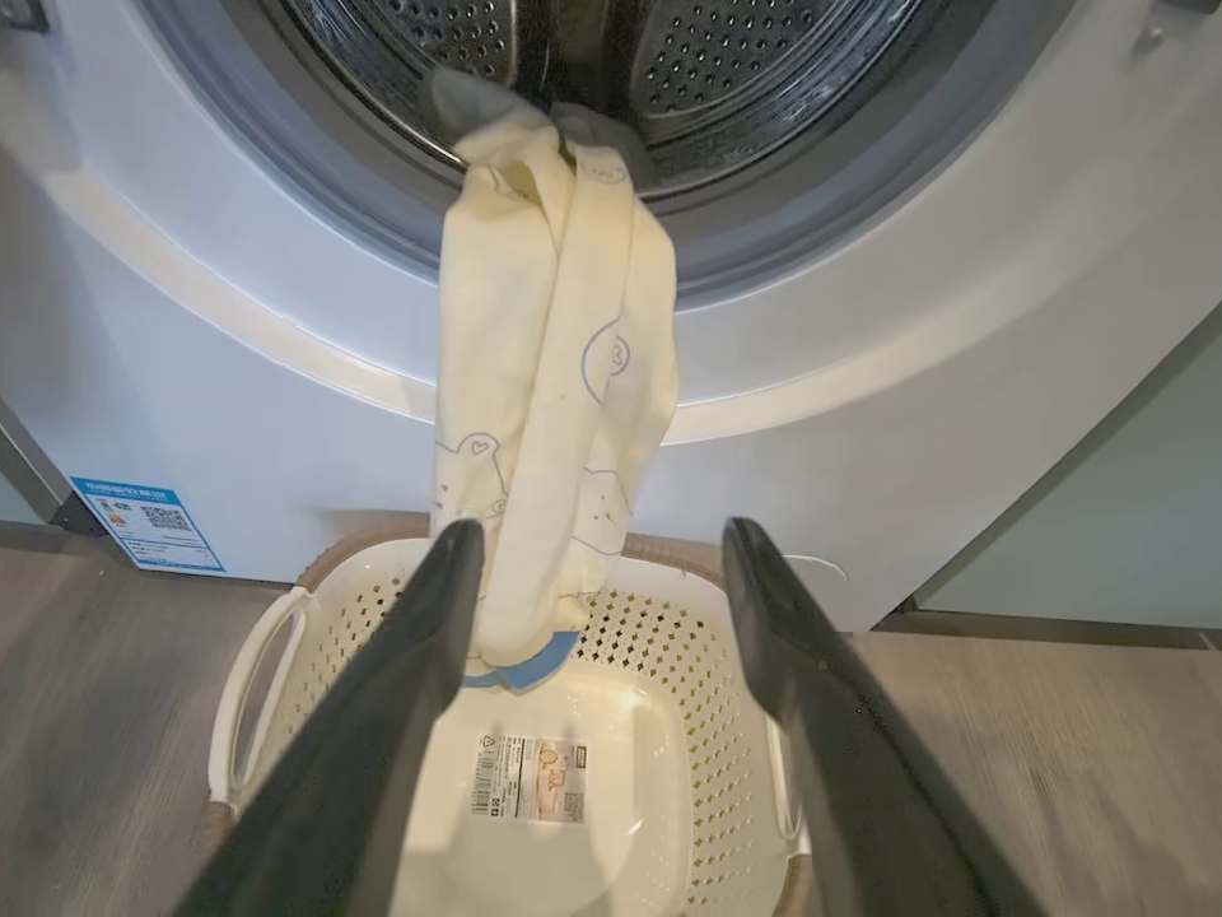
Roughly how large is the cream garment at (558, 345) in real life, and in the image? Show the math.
Physical span ~ 29.7 cm
Endpoints: (549, 640), (565, 141)
Apparent span = sqrt((565 - 549)**2 + (640 - 141)**2) = 499 px
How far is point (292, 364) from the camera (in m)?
0.310
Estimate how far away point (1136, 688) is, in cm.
57.2
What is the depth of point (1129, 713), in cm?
55.3
